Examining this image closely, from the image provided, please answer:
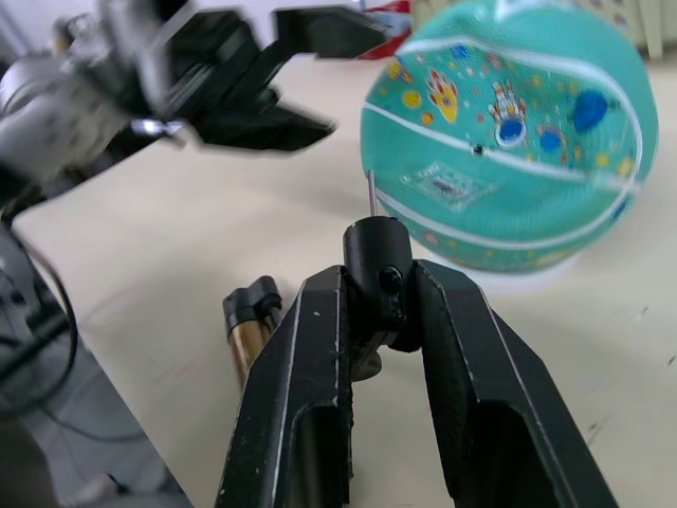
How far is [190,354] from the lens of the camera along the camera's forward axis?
1.057 feet

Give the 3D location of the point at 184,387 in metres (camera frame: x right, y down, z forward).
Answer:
(-0.112, 0.100, 0.299)

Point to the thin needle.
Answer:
(371, 195)

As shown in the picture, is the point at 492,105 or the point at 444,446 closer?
the point at 444,446

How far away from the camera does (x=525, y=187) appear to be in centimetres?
21.4

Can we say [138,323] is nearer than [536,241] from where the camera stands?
No

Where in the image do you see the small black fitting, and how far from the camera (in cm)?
[373,266], 9.3 cm

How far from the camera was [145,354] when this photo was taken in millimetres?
338

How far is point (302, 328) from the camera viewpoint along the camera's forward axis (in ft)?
0.230

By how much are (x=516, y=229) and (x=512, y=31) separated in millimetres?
106

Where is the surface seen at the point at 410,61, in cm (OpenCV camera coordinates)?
(4.6, -12.0, 26.3)

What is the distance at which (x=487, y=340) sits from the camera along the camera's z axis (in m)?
0.066

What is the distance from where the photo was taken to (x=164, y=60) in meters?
0.216

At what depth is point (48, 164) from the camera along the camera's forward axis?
0.836 feet

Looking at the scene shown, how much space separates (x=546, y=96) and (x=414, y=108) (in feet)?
0.257

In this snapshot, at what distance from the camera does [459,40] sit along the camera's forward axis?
0.242 meters

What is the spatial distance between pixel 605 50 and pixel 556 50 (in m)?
0.022

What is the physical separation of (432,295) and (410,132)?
197 mm

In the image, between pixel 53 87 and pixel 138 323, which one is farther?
pixel 138 323
